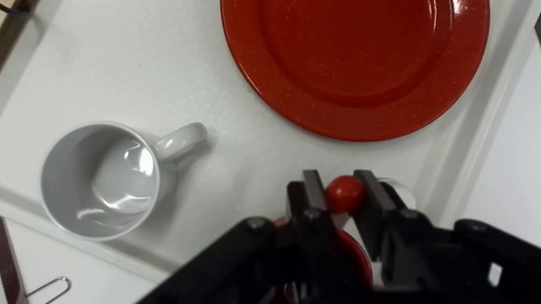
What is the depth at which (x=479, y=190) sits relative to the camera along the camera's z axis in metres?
0.398

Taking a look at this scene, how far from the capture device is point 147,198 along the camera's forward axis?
347 millimetres

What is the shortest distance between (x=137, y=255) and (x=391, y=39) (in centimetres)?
31.8

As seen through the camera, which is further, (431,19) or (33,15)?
(431,19)

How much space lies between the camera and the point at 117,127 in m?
0.262

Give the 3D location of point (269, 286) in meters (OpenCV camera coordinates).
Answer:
(0.000, 0.042, 0.122)

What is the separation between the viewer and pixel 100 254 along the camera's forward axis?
13.57 inches

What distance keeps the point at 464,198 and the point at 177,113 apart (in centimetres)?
28.7

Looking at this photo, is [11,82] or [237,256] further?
[11,82]

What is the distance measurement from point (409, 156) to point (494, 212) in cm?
10.8

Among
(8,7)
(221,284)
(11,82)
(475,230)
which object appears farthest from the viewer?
(11,82)

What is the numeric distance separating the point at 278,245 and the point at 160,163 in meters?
0.173

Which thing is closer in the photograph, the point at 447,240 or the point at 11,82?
the point at 447,240

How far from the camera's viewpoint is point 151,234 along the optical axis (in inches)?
14.06

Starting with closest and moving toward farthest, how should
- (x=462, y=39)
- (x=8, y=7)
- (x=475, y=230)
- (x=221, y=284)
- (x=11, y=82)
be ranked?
(x=221, y=284) → (x=475, y=230) → (x=8, y=7) → (x=11, y=82) → (x=462, y=39)

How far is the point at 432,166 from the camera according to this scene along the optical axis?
0.390 meters

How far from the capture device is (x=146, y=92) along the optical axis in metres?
0.358

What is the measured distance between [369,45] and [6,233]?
379 millimetres

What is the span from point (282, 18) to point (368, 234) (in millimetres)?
273

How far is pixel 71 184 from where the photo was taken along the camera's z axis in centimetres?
30.3

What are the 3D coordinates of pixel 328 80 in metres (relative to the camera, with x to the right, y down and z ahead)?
(0.056, -0.069, 0.375)

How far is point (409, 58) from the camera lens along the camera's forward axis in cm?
38.6

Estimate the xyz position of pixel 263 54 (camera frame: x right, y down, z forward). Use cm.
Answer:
(-0.7, -8.9, 35.4)
